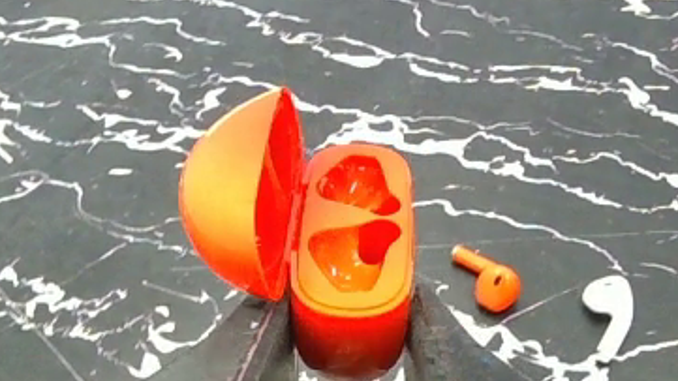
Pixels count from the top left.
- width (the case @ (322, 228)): 4.6 centimeters
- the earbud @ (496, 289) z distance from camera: 26.8 centimeters
